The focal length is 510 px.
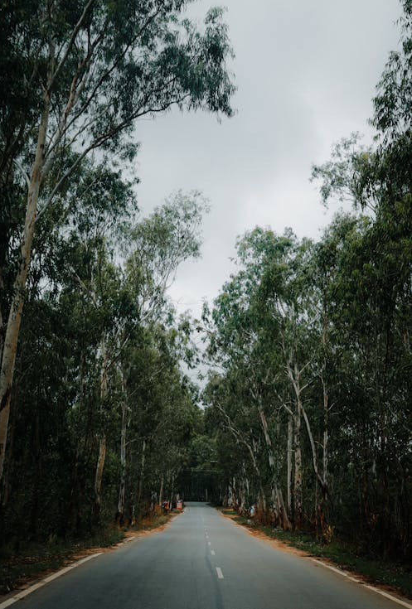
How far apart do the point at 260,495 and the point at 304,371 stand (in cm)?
1703

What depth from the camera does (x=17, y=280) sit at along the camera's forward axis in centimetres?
1250

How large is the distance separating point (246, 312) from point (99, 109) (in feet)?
42.7

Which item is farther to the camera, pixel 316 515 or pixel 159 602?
pixel 316 515

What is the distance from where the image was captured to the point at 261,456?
118 feet

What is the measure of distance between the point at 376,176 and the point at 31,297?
416 inches

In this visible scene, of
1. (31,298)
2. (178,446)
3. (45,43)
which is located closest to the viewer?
(45,43)

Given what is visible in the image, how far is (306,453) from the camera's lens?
3322 centimetres

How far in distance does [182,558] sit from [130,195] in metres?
13.8

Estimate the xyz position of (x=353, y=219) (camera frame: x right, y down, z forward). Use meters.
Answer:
(5.46, -3.16, 18.97)

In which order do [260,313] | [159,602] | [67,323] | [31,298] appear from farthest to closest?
[260,313]
[67,323]
[31,298]
[159,602]

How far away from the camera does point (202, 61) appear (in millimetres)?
14797

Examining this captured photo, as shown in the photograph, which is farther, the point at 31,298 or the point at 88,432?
the point at 88,432

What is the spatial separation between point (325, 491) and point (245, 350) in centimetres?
1010

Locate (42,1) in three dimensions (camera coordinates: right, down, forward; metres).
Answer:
(-4.10, -7.61, 12.85)

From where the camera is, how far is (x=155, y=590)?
8.46 metres

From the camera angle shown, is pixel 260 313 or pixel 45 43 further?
pixel 260 313

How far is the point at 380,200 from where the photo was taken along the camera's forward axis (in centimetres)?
1343

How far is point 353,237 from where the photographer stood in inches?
605

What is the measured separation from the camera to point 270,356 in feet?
82.0

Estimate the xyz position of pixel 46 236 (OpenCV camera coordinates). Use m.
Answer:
(-5.17, -2.20, 16.56)

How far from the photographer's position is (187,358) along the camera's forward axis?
3072cm

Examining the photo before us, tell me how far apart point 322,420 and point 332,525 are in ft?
16.7
